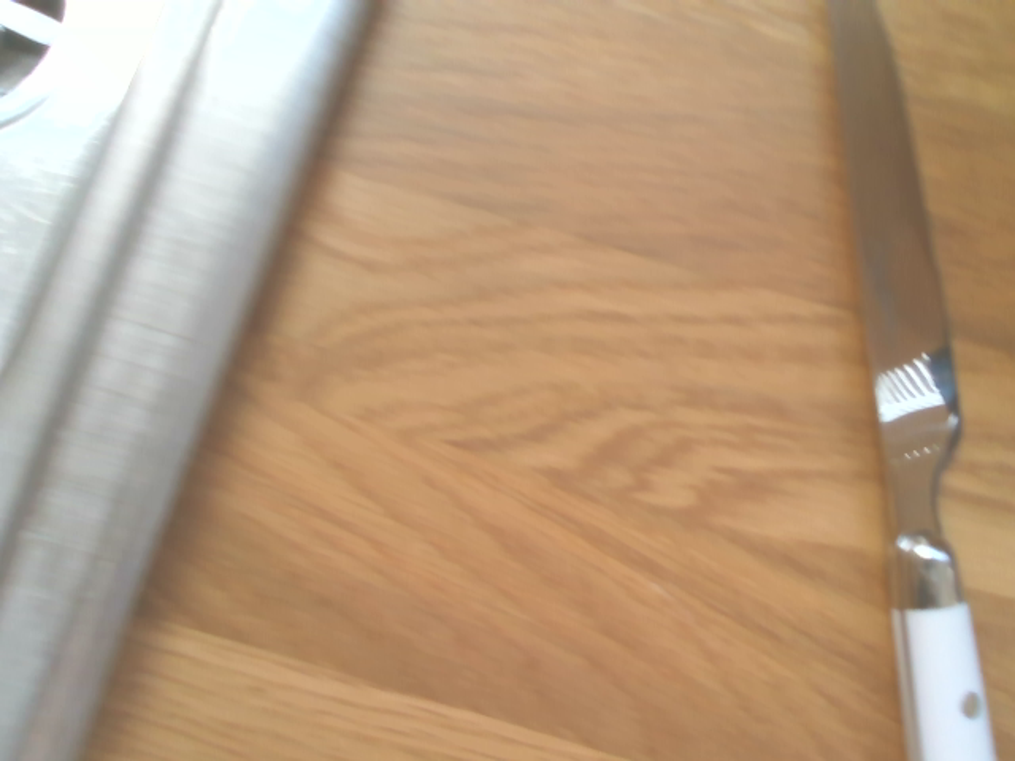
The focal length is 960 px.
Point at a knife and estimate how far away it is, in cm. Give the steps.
Location: (904, 286)
Edges: (874, 384), (954, 375)
Span in pixels = sqrt((954 - 874)^2 + (384 - 375)^2) = 81 px
Real span ≈ 1.7 cm
Depth = focal length * real span / span in pixels = 960 * 1.7 / 81 = 20.1 cm
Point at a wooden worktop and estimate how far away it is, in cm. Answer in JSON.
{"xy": [555, 397], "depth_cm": 21.0}
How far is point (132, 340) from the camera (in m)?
0.204
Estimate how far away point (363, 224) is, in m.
0.212
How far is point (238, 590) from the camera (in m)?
0.209
